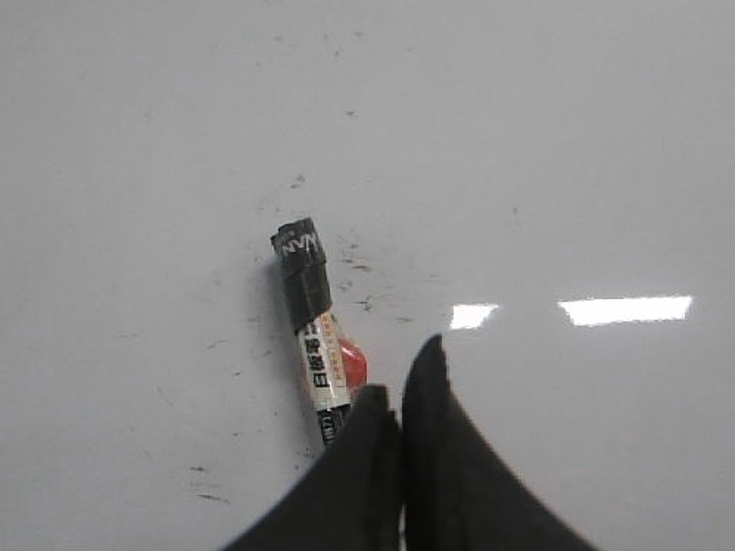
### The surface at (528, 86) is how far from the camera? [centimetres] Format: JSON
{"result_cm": 34.3}

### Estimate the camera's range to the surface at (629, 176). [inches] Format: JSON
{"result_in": 13.2}

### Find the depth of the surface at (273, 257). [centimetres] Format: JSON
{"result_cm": 33.9}

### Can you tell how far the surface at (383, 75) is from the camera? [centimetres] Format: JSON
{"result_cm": 34.7}

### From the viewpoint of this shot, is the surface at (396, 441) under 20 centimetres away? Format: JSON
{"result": true}

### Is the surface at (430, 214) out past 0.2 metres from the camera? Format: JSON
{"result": true}

